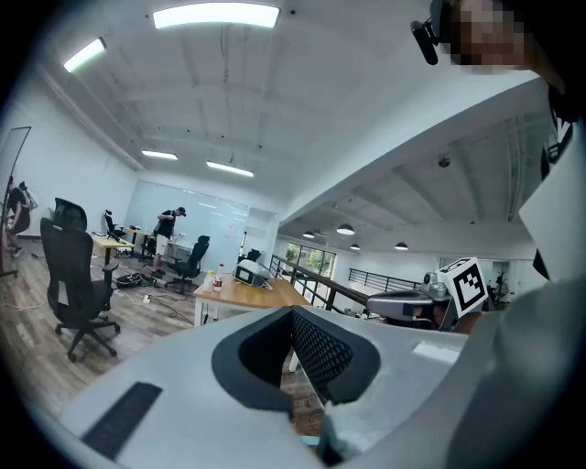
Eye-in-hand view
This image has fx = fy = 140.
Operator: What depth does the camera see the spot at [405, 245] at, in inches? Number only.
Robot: 182.5
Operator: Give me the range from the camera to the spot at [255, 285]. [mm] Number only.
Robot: 1426
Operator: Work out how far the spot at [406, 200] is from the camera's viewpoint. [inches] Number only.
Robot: 152.1
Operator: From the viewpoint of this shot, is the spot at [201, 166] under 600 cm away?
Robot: Yes
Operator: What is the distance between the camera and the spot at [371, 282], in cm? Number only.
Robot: 684.6
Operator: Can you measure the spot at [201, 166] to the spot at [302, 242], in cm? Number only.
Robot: 555.3
